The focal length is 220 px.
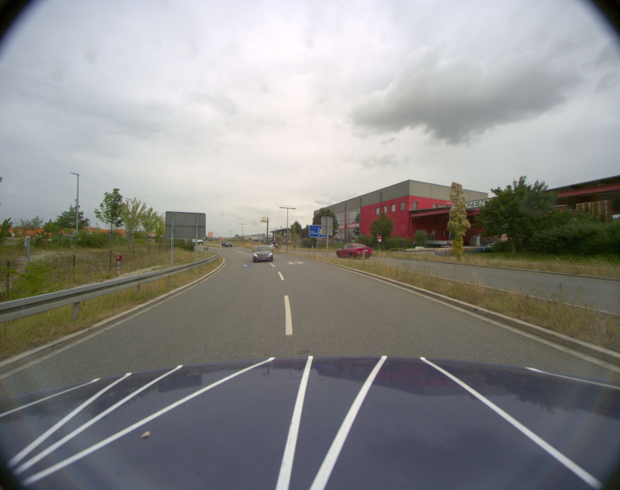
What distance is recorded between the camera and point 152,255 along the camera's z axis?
19.4 meters

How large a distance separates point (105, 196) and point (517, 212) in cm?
3819

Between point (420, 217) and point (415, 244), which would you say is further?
point (420, 217)

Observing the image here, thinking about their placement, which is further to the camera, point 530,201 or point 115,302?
point 530,201

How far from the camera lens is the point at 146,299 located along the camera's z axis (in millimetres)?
6358

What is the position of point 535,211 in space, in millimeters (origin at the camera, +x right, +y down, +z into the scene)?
(16725, -2688, 16228)

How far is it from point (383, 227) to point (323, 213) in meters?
20.2

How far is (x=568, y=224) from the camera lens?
1597 cm

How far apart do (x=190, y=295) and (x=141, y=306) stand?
1776 millimetres

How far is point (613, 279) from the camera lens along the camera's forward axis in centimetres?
741

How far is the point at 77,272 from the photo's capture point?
12122mm

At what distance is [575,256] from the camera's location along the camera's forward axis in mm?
14922

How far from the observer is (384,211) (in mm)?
35473

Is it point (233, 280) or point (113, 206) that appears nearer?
point (233, 280)

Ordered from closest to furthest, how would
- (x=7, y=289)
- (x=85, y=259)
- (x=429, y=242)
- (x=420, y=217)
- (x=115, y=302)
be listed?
(x=115, y=302)
(x=7, y=289)
(x=85, y=259)
(x=429, y=242)
(x=420, y=217)

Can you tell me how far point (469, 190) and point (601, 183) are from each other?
82.3ft

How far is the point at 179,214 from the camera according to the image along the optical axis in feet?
52.7

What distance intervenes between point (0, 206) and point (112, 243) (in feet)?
40.7

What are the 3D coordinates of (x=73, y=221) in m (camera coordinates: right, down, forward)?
(-30.32, -3.30, 27.75)

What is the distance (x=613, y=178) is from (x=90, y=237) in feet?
152

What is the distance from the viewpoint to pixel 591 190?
19.0 metres

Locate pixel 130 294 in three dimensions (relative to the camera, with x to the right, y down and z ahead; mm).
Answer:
(-5852, 1518, 7028)

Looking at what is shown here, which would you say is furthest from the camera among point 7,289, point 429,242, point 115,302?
point 429,242
